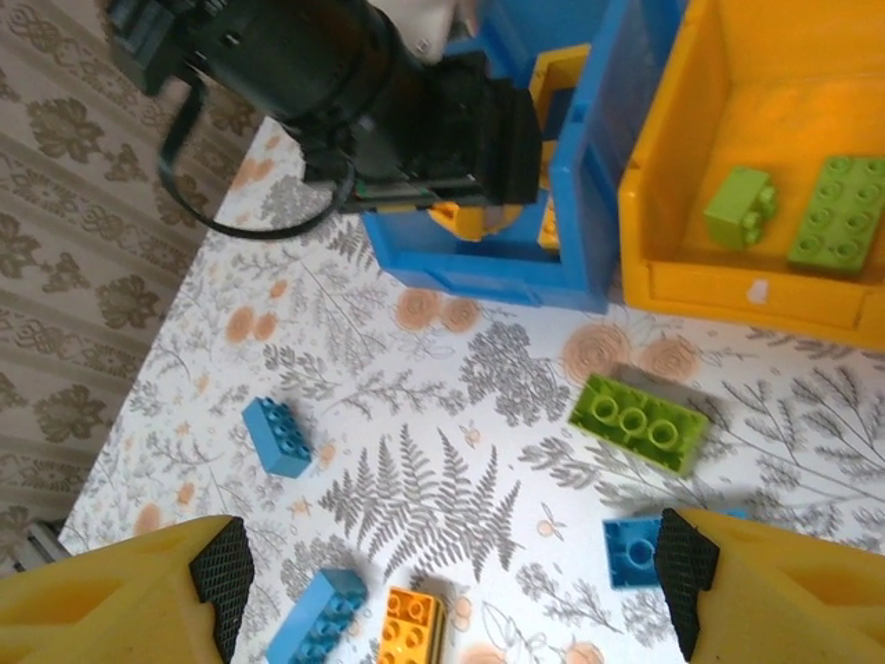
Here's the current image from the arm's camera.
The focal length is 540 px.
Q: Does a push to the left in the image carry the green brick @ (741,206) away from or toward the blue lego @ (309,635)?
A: toward
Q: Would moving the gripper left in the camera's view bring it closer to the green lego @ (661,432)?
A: no
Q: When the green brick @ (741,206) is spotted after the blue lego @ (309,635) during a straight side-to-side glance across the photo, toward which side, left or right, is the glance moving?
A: right
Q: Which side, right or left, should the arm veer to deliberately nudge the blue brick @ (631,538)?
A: right
